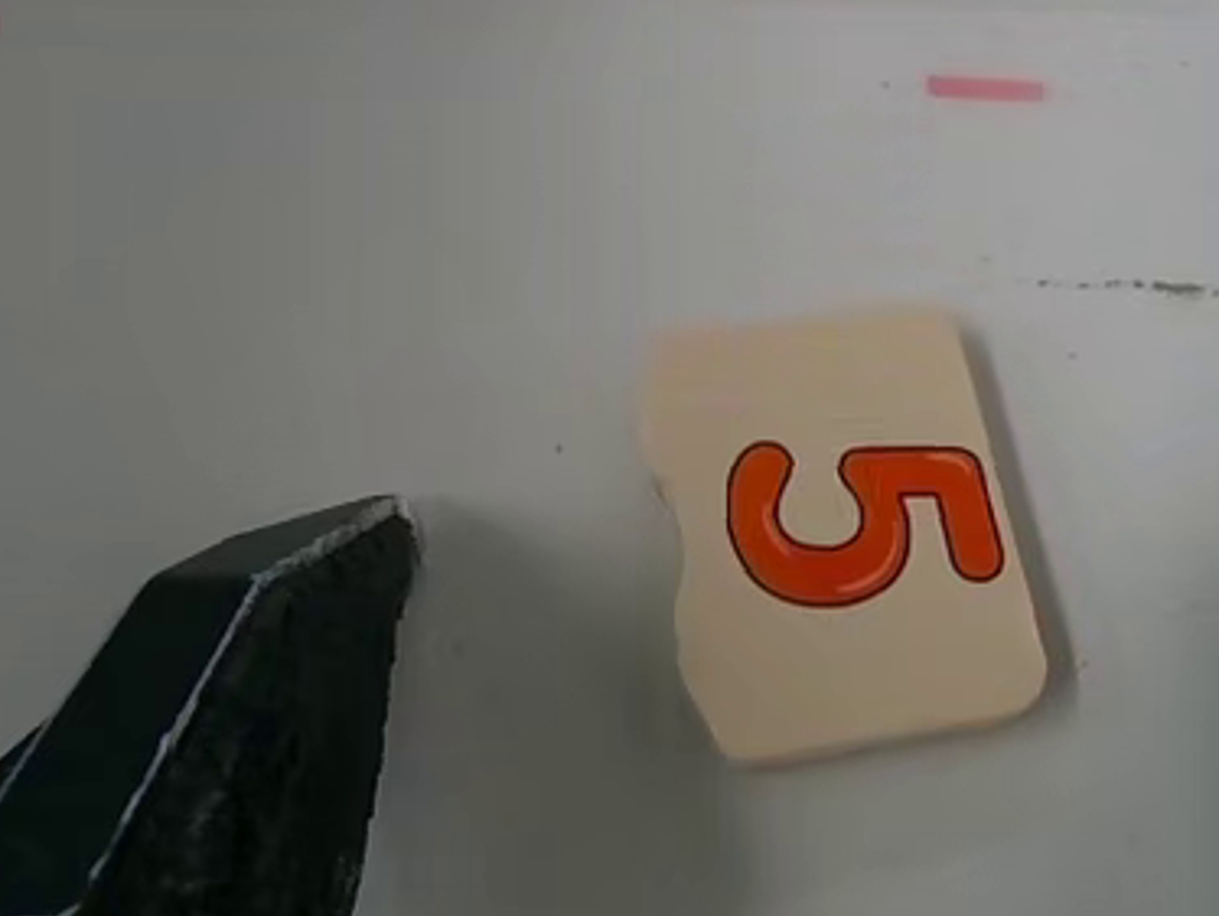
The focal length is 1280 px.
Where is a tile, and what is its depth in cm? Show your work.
Pixel: (852, 598)
Opposite edges: (803, 325), (877, 742)
Size in pixels = √((877 − 803)² + (742 − 325)²) = 424 px
Physical size ≈ 3.6 cm
Distance = focal length × physical size ÷ size in pixels = 1280 × 3.6 ÷ 424 = 10.9 cm
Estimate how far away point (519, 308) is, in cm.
11.2
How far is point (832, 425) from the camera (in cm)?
10.7
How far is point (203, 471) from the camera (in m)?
0.11
